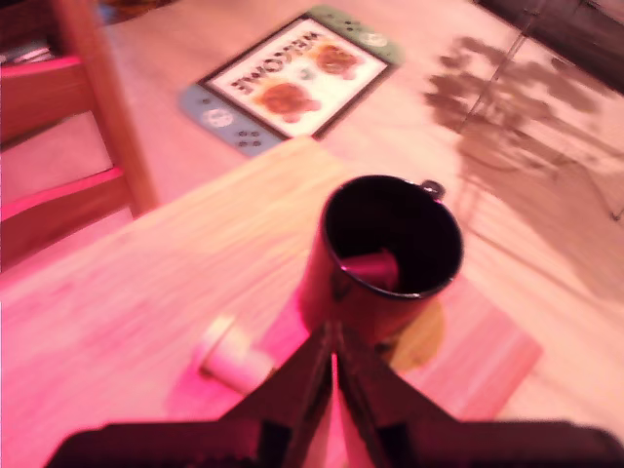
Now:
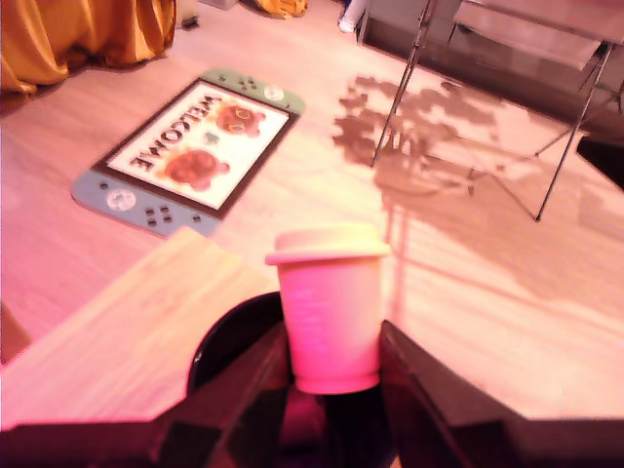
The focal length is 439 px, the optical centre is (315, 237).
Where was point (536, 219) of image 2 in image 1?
[615, 219]
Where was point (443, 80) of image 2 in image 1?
[554, 56]
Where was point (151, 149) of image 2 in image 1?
[253, 74]
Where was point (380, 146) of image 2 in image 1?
[472, 113]
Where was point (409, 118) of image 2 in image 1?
[508, 89]
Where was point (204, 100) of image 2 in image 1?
[308, 35]
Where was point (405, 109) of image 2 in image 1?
[507, 79]
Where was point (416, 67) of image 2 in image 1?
[529, 38]
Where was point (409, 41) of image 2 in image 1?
[528, 8]
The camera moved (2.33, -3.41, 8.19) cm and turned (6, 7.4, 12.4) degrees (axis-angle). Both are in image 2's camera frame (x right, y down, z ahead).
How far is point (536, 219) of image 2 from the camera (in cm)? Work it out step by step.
Same point in image 1: (615, 219)
Lens distortion: small
Without the rotation = (615, 219) rotated by (-6, -7.4, -12.4) degrees = (532, 211)
Parallax in y = 211 - 219 = -8 px, too small to triangulate
Depth ≈ 157.7 cm
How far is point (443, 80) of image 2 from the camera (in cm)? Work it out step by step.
Same point in image 1: (554, 56)
Lens distortion: small
Without the rotation = (554, 56) rotated by (-6, -7.4, -12.4) degrees = (443, 79)
Parallax in y = 79 - 80 = -1 px, too small to triangulate
Depth ≈ 215.3 cm
